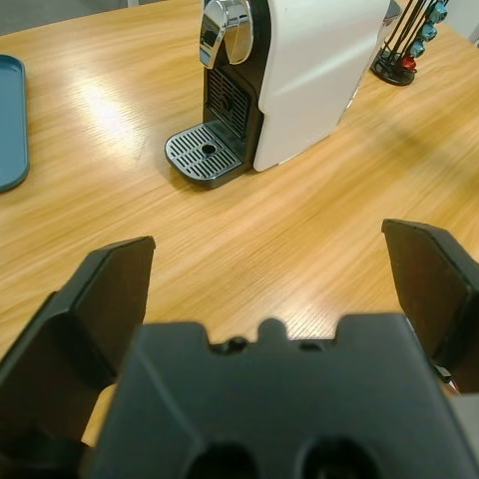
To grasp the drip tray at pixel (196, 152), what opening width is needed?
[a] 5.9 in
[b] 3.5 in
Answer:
[b]
